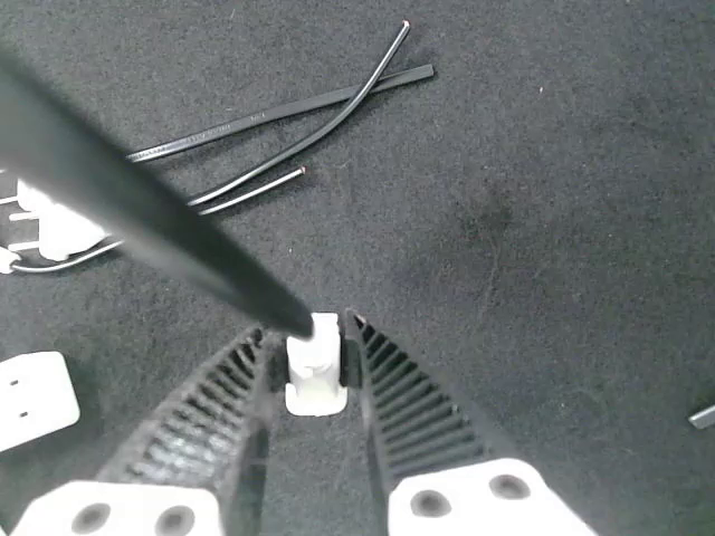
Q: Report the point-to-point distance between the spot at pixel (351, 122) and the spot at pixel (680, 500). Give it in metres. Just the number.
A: 0.168
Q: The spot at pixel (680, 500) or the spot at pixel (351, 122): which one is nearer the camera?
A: spot at pixel (680, 500)
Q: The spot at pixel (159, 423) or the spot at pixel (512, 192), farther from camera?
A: spot at pixel (512, 192)
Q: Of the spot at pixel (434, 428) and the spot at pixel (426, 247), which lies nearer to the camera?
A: spot at pixel (434, 428)
